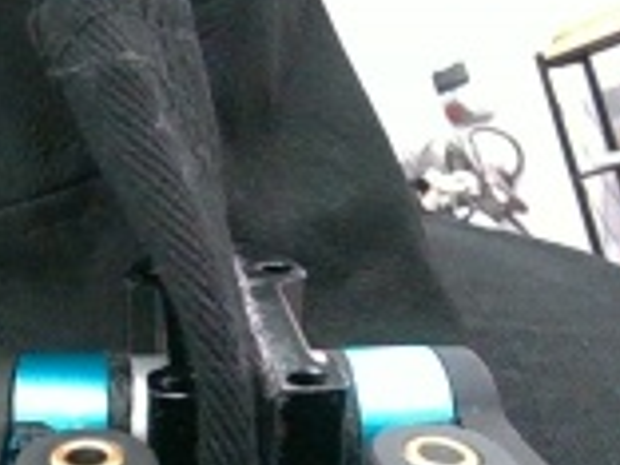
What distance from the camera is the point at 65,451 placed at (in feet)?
0.239

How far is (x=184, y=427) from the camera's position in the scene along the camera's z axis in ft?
0.287

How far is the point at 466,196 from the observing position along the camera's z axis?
3269mm

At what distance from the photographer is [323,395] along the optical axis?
0.086m

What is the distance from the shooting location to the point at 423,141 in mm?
3724

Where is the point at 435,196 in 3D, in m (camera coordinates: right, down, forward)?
(0.429, -0.124, 3.314)

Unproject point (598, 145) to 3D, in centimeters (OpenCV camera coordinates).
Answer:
(100.8, -30.8, 344.9)

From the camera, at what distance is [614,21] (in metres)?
3.234

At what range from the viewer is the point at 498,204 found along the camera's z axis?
335.8cm

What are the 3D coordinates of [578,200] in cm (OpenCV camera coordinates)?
(87.9, -10.0, 320.6)

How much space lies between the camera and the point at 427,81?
3.855 metres

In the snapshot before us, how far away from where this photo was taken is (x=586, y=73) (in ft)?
11.437
